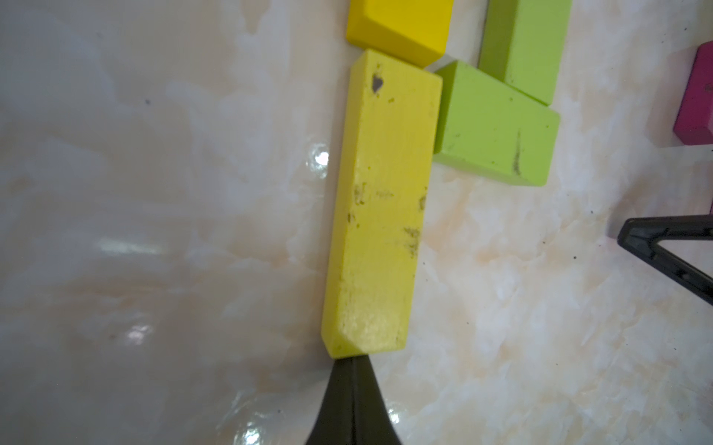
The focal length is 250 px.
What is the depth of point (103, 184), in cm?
6.5
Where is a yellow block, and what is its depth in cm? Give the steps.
Pixel: (402, 28)
Endpoints: (346, 33), (448, 33)
Size in the image = 448 - 346 = 102 px
Real size ≈ 3.2 cm
Distance = focal length * real size / size in the image = 250 * 3.2 / 102 = 7.8 cm
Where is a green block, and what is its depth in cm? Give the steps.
Pixel: (526, 25)
Endpoints: (482, 39), (561, 52)
Size in the image = sqrt((561 - 482)^2 + (52 - 39)^2) = 80 px
Real size ≈ 3.2 cm
Distance = focal length * real size / size in the image = 250 * 3.2 / 80 = 10.0 cm
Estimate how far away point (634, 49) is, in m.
0.147
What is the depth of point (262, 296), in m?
0.083
